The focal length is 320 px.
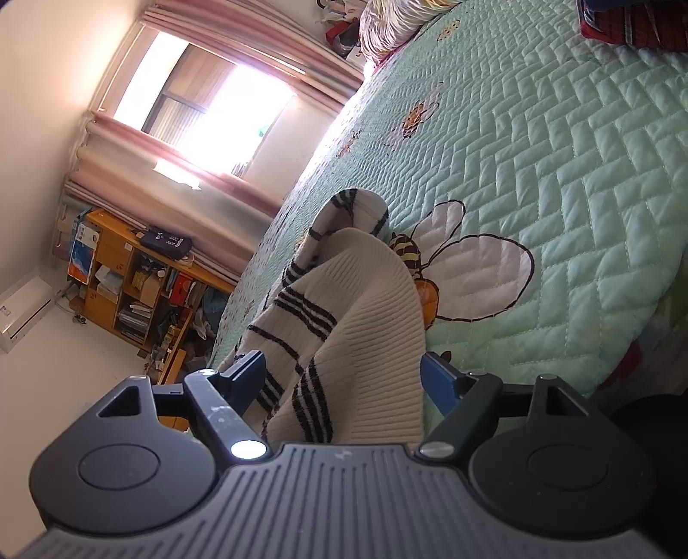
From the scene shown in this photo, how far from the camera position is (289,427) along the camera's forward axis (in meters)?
0.20

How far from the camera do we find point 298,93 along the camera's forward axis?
222.1 centimetres

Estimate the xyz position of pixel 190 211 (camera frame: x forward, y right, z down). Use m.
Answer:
(2.380, -1.265, -0.571)

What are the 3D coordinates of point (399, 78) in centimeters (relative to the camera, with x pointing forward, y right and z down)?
(66.6, 13.2, -49.3)

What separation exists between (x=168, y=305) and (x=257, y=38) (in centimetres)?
233.5

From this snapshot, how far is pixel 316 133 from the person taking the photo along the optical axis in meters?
2.44

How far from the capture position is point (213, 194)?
2406mm

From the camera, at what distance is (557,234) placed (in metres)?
0.14

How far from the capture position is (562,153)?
147mm

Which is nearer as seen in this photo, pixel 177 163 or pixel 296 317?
pixel 296 317

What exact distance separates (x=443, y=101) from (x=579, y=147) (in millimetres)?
274

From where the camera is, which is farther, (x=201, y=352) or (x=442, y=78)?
(x=201, y=352)

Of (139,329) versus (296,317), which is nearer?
(296,317)

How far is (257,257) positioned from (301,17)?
6.648 ft

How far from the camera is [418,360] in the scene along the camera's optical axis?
186 mm

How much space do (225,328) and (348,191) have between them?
1.33 m

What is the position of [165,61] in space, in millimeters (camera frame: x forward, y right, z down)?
(2274, -1797, -2196)

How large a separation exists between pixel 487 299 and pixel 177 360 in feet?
7.64

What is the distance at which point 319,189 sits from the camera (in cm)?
86.3

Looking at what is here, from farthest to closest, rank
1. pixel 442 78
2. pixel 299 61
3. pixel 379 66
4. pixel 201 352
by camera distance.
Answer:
pixel 201 352
pixel 299 61
pixel 379 66
pixel 442 78

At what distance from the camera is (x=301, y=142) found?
8.082 ft

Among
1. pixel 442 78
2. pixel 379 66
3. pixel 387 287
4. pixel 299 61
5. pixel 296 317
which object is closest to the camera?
pixel 387 287

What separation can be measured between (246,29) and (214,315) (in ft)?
7.75
